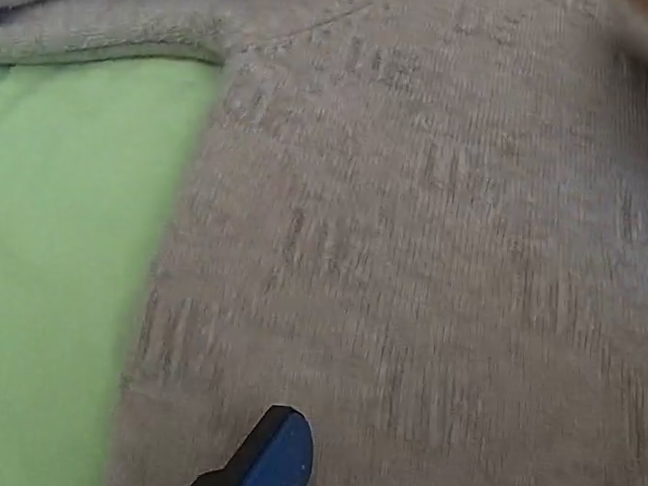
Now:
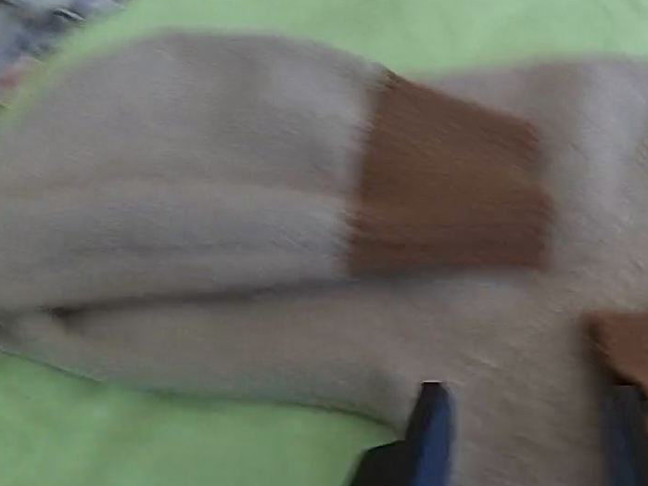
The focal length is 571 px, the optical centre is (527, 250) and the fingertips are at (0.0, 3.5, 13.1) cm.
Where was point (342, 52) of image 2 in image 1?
out of view
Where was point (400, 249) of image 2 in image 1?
out of view
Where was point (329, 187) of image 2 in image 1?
out of view
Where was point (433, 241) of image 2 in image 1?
out of view
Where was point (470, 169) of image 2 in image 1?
out of view
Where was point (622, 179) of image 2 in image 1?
out of view
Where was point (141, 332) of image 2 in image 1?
[49, 16]
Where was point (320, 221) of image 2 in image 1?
out of view
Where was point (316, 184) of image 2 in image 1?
out of view
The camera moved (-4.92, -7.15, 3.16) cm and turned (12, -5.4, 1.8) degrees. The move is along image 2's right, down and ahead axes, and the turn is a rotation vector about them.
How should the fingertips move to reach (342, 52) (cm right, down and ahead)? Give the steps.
In image 1: out of view, so can't triangulate
Depth by eye ≈ 19.4 cm
Right of the camera ≈ -6.8 cm
Down from the camera ≈ -7.3 cm
Offset = (right, down, depth) − fingertips = (-6.8, -7.3, 19.4) − (0.0, 3.5, 13.1) = (-6.8, -10.8, 6.3) cm
Between the fingers? no
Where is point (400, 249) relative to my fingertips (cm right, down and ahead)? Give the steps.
In image 1: out of view, so can't triangulate
Depth by eye ≈ 16.5 cm
Right of the camera = (x − centre x) × depth ÷ focal length = (400 − 527) × 16.5 ÷ 571 = -3.7 cm
Down from the camera = (y − centre y) × depth ÷ focal length = (249 − 250) × 16.5 ÷ 571 = 0.0 cm
Offset = (right, down, depth) − fingertips = (-3.7, 0.0, 16.5) − (0.0, 3.5, 13.1) = (-3.7, -3.5, 3.4) cm
Between the fingers? no
